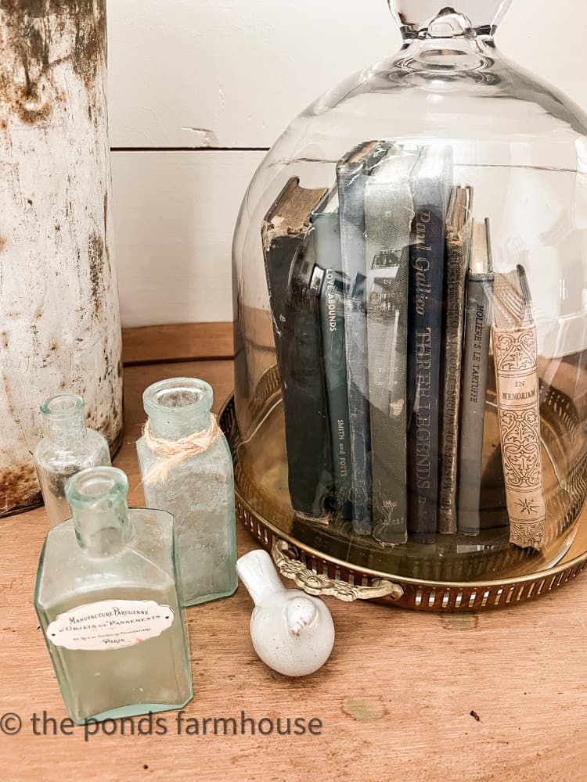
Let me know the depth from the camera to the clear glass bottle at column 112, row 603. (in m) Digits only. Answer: 0.463
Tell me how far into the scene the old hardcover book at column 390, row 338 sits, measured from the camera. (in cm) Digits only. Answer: 52.6
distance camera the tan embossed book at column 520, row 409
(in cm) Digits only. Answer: 54.3
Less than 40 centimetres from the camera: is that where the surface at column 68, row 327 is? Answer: No
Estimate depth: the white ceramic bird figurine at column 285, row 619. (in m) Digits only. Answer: 0.497
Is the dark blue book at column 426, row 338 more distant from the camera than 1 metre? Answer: No
